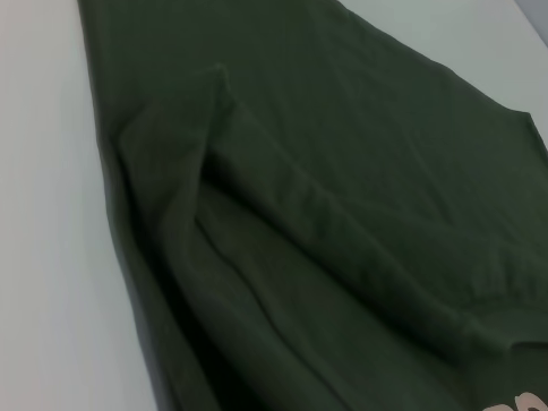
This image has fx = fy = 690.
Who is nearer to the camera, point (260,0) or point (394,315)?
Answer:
point (394,315)
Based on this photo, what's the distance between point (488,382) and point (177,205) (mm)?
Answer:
185 millimetres
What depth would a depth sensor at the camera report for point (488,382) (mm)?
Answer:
337 millimetres
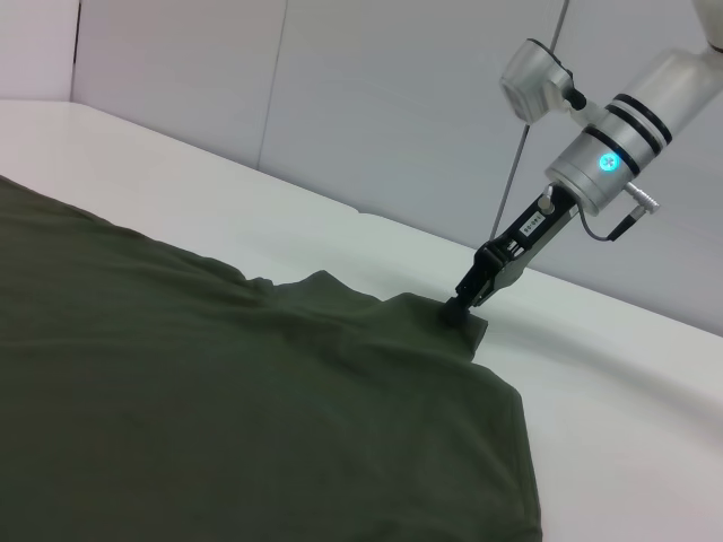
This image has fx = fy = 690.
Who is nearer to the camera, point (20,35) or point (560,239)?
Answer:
point (560,239)
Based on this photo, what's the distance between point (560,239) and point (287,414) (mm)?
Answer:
541 millimetres
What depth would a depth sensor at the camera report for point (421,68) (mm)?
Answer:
890 millimetres
